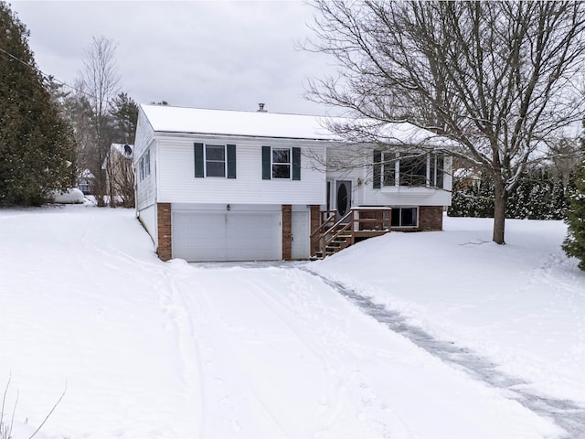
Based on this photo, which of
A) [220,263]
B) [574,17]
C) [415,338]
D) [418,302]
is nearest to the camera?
[415,338]

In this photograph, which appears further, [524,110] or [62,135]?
[62,135]

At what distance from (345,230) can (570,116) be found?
7.69 metres

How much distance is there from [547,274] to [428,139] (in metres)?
4.50

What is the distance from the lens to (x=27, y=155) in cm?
2052

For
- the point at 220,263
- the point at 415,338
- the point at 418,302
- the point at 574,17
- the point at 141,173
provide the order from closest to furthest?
the point at 415,338
the point at 418,302
the point at 574,17
the point at 220,263
the point at 141,173

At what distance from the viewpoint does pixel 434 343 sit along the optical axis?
591 cm

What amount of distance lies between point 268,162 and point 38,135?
46.3 ft

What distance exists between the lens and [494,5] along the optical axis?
32.5 ft

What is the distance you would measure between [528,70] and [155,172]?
1183 cm

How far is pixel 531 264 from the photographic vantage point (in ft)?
32.4

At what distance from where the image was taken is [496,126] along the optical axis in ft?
33.3

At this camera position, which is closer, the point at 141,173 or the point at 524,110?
the point at 524,110

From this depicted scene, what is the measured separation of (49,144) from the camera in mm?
21750

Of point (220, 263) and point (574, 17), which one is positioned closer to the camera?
point (574, 17)

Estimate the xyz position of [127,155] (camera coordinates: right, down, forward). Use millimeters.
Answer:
(-10190, -3924, 24453)

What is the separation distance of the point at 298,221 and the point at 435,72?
7.85 m

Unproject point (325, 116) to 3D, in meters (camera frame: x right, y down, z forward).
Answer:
(1.32, -4.06, 15.64)

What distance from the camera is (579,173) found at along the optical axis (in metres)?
8.47

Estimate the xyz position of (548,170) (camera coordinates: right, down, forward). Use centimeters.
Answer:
(940, -179, 1451)

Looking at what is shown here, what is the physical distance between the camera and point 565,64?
1015 cm

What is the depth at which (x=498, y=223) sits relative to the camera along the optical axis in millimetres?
11711

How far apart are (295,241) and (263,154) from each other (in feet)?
12.3
